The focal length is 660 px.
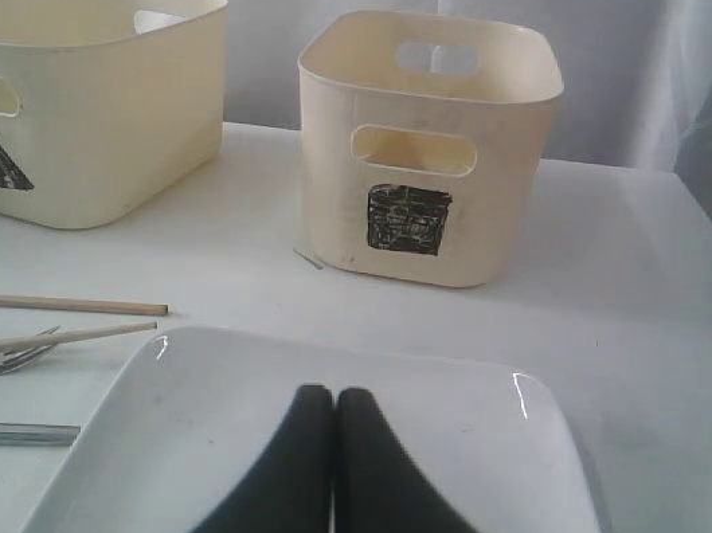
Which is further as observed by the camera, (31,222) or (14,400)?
(31,222)

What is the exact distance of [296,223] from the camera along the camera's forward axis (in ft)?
1.846

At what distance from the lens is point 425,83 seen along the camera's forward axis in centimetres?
67.0

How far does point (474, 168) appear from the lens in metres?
0.432

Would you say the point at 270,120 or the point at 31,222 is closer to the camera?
the point at 31,222

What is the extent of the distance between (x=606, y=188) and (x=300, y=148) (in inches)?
12.55

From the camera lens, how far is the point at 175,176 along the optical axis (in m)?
0.609

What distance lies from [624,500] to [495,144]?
215 mm

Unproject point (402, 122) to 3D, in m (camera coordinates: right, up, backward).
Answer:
(0.029, 0.091, -0.417)

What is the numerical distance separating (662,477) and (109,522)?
0.274m

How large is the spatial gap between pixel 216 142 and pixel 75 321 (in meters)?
0.300

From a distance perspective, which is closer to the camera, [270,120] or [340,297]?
[340,297]

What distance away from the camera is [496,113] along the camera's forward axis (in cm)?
40.8

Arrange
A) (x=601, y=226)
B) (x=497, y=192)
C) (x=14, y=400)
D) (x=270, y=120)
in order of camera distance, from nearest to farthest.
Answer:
(x=14, y=400) < (x=497, y=192) < (x=601, y=226) < (x=270, y=120)

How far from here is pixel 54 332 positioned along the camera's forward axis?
16.31 inches

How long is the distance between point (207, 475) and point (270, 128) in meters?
0.516

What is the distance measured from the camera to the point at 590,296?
49.8cm

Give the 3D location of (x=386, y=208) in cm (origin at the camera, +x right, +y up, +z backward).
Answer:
(2.1, 4.0, -45.7)

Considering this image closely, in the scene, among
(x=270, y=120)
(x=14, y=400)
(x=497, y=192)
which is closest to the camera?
(x=14, y=400)

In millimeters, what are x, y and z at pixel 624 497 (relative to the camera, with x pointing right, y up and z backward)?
(133, -115, -339)

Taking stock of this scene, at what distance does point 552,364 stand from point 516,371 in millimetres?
39

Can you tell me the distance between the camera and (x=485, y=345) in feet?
1.428

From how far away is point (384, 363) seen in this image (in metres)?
0.398
